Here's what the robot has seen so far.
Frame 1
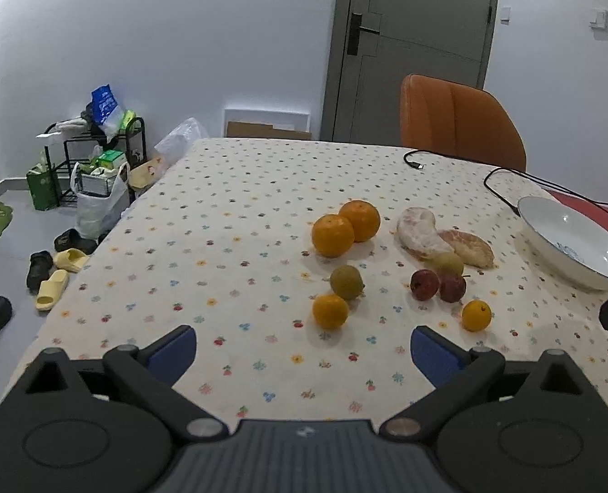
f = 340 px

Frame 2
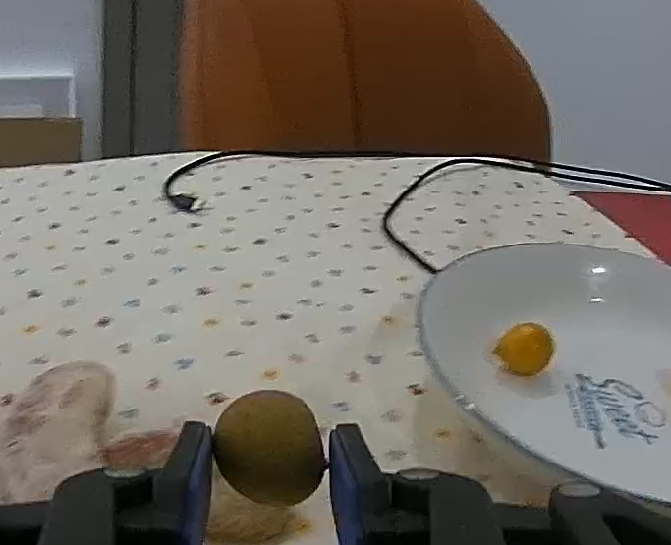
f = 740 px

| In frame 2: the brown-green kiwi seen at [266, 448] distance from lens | 5.4 inches |
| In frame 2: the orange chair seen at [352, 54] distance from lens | 29.9 inches |
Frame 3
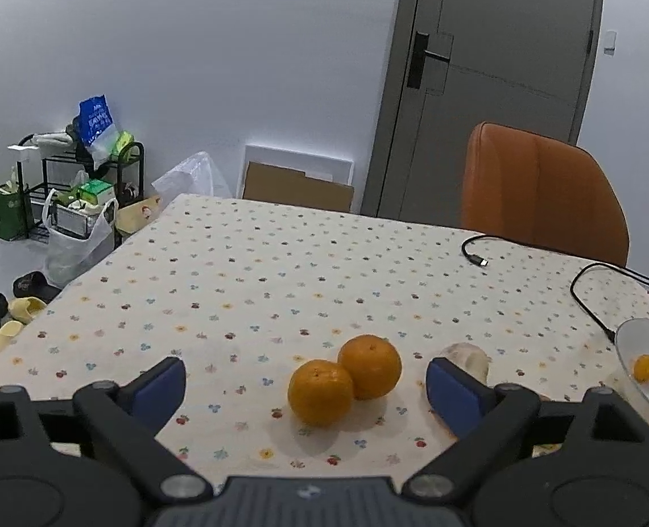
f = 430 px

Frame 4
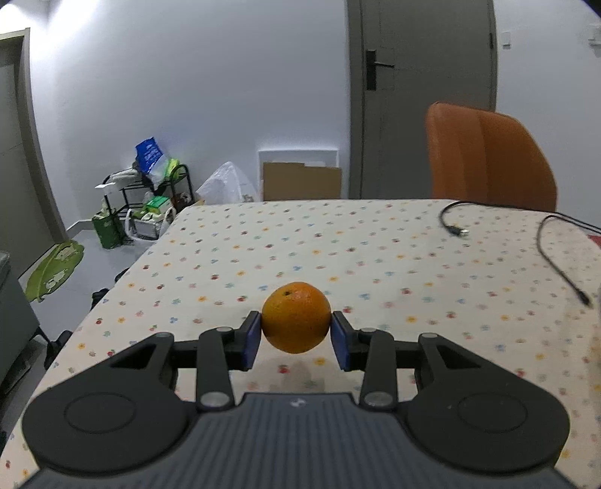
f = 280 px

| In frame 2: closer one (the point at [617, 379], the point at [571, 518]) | The point at [571, 518] |
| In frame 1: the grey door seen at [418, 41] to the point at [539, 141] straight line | 31.7 inches |
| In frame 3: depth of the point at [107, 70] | 62.3 inches |
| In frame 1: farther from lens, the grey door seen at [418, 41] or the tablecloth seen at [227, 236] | The grey door |
